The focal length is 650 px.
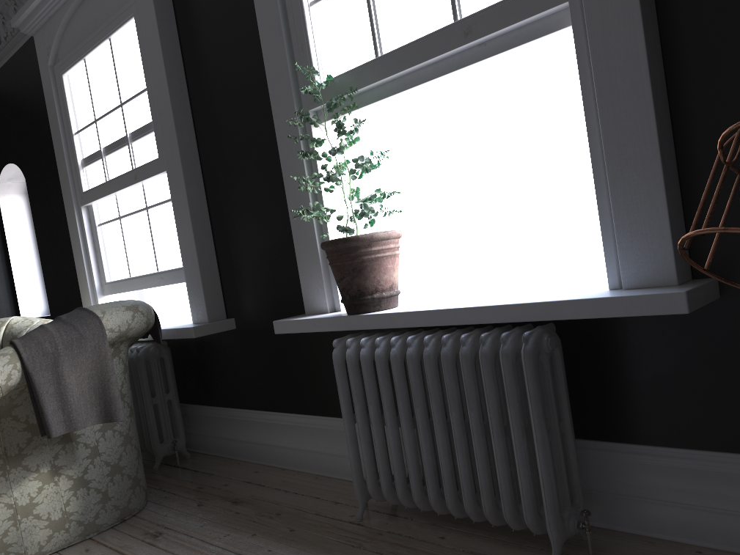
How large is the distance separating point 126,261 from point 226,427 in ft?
5.11

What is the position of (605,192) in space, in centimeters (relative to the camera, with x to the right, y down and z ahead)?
(80, -29, 221)

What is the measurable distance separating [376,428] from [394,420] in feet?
0.34

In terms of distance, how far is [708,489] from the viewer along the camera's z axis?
7.17ft

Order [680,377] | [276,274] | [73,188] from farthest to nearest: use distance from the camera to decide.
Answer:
[73,188], [276,274], [680,377]

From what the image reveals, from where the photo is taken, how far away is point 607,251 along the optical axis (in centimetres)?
223

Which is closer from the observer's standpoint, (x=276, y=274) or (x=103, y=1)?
(x=276, y=274)

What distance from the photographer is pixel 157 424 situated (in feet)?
14.2

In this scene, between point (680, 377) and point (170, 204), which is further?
point (170, 204)

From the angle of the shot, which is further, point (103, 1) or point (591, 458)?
point (103, 1)

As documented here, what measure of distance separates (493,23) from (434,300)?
3.93ft

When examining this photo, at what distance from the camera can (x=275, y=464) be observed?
3879 mm

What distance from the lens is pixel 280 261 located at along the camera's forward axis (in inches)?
144

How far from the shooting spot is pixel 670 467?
2265 mm

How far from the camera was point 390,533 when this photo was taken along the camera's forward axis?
2.70 metres

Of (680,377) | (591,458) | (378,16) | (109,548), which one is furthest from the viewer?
(109,548)

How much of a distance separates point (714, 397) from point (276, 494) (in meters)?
2.18

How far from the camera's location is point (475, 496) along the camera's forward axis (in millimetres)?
2460

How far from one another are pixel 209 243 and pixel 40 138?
2734 mm

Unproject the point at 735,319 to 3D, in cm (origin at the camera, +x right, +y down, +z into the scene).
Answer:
(117, 13, 208)

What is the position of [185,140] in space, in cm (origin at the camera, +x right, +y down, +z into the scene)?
(-113, -84, 400)

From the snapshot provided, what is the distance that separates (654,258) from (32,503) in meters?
2.87

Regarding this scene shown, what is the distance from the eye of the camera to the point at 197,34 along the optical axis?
3901 millimetres
